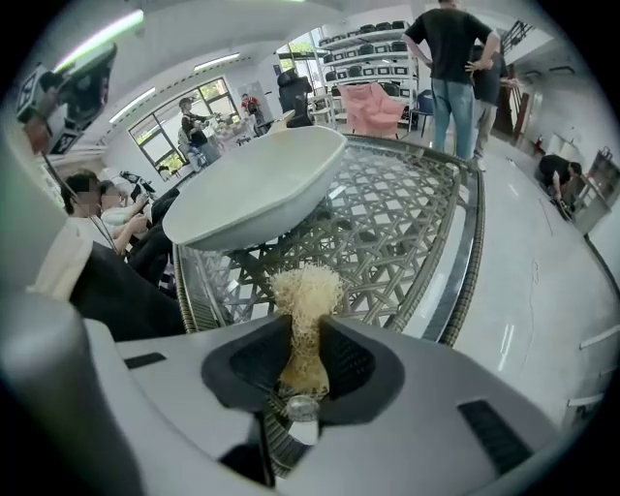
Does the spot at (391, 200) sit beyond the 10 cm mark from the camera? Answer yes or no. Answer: Yes.
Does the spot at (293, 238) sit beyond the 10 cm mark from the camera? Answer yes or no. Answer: Yes.
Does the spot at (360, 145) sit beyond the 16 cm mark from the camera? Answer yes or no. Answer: Yes.
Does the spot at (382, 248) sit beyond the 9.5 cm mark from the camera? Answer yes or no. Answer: Yes.
